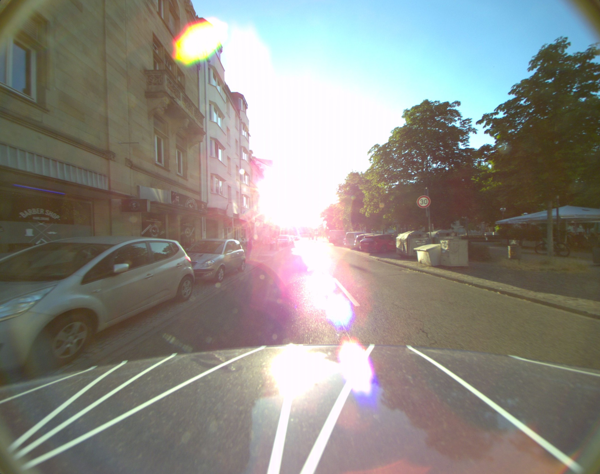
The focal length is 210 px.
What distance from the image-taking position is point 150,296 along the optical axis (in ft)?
13.3

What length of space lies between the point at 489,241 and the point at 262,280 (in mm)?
28753

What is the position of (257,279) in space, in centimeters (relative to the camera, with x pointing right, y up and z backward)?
(-174, -163, -851)

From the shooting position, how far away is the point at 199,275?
21.7 ft

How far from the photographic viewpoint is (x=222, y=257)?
303 inches

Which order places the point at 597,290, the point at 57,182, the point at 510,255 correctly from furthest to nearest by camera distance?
the point at 510,255, the point at 57,182, the point at 597,290

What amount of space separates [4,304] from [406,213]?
20.9 m

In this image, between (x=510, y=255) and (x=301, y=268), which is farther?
(x=301, y=268)

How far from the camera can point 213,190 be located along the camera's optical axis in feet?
53.3

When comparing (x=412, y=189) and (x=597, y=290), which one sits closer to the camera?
(x=597, y=290)

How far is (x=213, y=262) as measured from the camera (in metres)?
7.07

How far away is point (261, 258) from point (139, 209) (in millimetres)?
9395

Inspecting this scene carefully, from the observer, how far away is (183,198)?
35.6ft

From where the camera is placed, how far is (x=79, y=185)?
22.0 ft

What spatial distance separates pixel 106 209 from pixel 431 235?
51.1ft

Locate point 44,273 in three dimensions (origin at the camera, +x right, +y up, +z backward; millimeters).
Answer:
(-3553, -475, -2916)

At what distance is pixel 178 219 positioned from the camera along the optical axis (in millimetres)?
12099

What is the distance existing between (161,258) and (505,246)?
25.1 metres

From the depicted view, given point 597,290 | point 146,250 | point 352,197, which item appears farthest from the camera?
point 352,197

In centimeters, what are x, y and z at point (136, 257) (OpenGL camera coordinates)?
(-313, -35, -399)

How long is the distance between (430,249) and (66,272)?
1132 centimetres

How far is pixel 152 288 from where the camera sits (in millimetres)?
4104

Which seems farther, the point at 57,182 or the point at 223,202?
the point at 223,202
